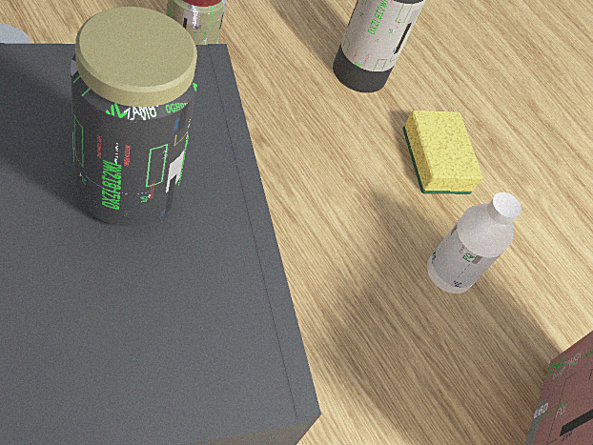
the jar at pixel (131, 112) observed depth	37.0 cm
the sponge at pixel (441, 152) observed depth	86.6 cm
the bottle at pixel (474, 244) observed depth	72.6 cm
the spot at (96, 289) observed depth	43.4 cm
the spot at (155, 149) observed depth	39.8 cm
the spot at (542, 439) observed depth	68.3 cm
